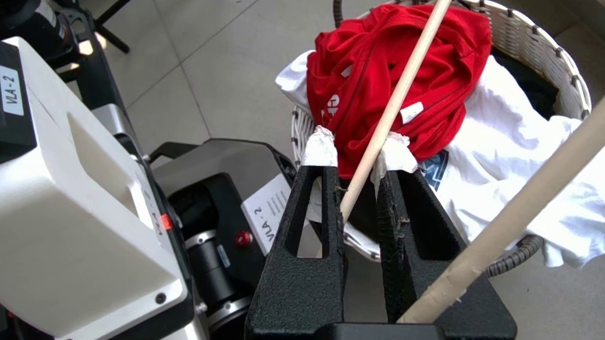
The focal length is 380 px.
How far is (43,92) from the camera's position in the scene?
0.996 ft

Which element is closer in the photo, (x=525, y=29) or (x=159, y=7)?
(x=525, y=29)

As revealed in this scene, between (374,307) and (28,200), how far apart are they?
69.3cm

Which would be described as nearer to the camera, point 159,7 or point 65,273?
point 65,273

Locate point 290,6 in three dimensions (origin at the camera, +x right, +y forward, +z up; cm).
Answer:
(-3.4, 107.6, 46.9)

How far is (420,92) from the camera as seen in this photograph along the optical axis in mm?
438

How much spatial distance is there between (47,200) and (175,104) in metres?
1.015

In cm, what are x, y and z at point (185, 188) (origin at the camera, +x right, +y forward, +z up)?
(-22.7, 76.1, -3.4)

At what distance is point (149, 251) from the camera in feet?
1.290

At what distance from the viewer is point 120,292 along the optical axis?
405 mm

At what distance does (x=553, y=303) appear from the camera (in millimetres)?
665

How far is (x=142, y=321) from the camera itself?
42.9 centimetres

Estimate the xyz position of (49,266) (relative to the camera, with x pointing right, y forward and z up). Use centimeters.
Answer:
(-20.1, 31.6, -7.7)

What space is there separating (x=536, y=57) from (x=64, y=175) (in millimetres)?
520

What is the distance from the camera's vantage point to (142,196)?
0.471 m

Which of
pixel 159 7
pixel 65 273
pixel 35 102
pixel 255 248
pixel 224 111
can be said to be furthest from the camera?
pixel 159 7

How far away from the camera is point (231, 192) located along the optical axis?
2.338ft

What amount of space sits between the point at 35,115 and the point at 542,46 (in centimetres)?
51.0

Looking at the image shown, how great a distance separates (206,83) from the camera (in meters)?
1.178

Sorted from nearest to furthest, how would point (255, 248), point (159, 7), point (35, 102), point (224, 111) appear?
1. point (35, 102)
2. point (255, 248)
3. point (224, 111)
4. point (159, 7)

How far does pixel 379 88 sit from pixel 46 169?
1.046 ft

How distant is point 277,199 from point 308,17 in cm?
60.9

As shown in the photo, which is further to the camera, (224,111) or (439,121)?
(224,111)
